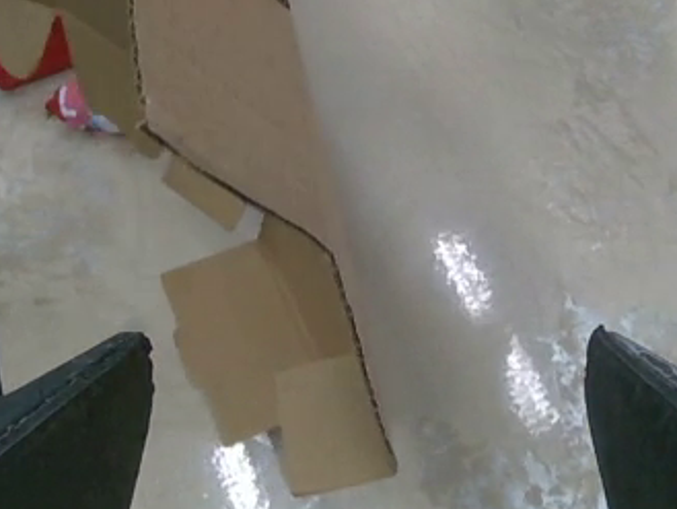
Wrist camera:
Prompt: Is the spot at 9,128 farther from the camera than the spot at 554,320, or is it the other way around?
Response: spot at 9,128

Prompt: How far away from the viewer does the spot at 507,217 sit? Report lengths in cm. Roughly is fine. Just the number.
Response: 39

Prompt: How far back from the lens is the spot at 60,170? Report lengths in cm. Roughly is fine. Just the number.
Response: 47

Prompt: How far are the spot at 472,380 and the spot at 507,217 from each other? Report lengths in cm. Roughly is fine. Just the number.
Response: 8

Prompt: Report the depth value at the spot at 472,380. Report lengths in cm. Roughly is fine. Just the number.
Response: 36

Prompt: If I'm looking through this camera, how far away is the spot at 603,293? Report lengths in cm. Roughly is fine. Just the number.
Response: 36

